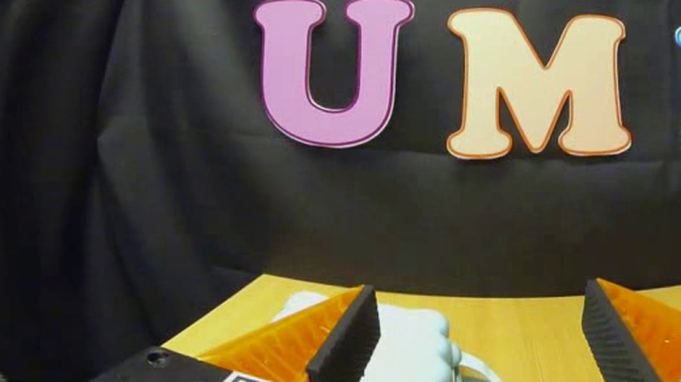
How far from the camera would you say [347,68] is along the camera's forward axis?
2.335ft

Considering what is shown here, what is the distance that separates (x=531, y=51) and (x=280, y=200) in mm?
567

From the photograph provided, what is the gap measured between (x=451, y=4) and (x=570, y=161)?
0.379m

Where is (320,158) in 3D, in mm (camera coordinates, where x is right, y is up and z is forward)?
(-38, 66, 783)

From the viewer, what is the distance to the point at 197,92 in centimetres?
82.0

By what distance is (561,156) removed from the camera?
0.646m

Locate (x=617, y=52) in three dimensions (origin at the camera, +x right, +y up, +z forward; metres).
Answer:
(0.479, 0.266, 0.576)

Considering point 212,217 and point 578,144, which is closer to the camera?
point 578,144

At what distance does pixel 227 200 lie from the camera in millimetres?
877

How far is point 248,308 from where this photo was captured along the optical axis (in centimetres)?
74.3

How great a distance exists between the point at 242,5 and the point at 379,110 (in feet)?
1.222

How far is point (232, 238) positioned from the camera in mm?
897

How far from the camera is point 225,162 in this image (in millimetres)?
853

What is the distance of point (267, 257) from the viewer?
89.0 centimetres

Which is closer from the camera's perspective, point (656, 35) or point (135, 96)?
point (656, 35)

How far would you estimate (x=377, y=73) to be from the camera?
68.9 centimetres

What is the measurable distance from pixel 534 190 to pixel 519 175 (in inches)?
1.68

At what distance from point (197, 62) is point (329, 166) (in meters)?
0.368

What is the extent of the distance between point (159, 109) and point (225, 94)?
170 mm

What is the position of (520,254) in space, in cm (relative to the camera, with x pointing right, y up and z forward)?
(32.3, -14.5, 72.5)
